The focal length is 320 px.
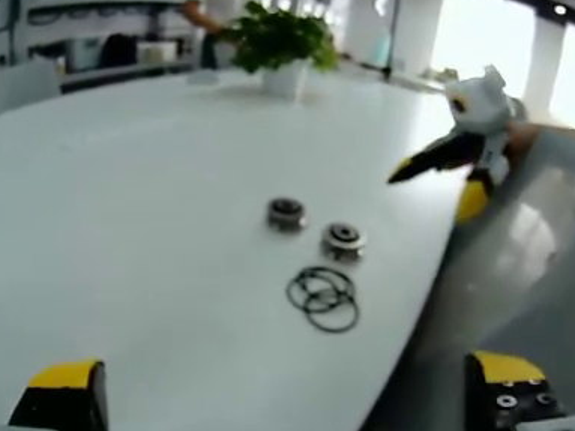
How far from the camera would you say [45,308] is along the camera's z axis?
0.631 feet

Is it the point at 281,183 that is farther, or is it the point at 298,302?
the point at 281,183

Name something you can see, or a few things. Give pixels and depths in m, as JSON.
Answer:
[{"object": "wheels", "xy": [284, 213], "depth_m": 0.327}]

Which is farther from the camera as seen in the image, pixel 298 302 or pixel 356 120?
pixel 356 120

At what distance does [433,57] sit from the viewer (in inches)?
169.21

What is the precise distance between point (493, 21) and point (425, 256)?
5334 millimetres

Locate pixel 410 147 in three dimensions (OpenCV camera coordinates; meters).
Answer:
(0.274, -0.150, 0.666)

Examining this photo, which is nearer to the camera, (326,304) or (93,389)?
(93,389)

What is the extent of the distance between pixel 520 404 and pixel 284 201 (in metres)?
0.294

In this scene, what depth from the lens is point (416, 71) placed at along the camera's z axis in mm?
4523

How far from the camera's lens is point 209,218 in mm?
332

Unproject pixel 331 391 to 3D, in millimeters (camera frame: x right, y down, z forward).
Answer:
(28, 112, 182)

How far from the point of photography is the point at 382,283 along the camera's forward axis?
27.8cm

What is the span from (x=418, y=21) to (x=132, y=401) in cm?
565.5

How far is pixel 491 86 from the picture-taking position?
287mm

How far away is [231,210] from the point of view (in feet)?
1.146

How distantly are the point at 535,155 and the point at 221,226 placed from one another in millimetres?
381

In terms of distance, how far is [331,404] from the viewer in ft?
0.569
